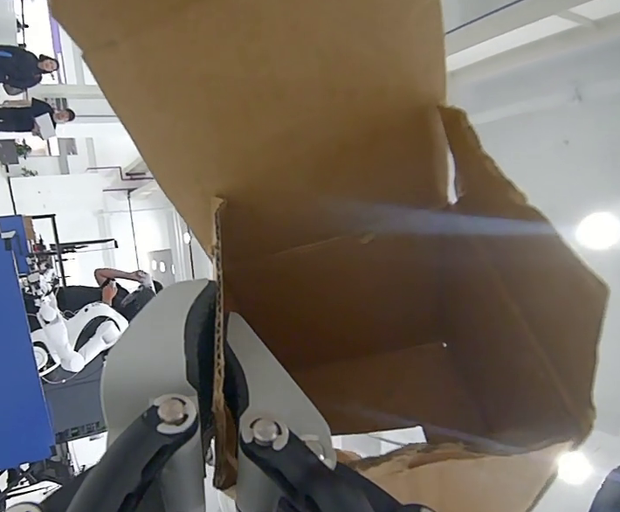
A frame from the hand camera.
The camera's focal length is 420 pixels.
Input: In this picture, how far from the camera is the surface at [15, 493]?
Output: Around 2.57 metres.
Input: In the actual world, the surface at [483, 76] is how far from the surface at [527, 9]?
Output: Around 0.79 metres.
Input: Verify: the surface at [527, 9] has smaller depth from the camera than the surface at [38, 429]. (Y/N)
Output: N.
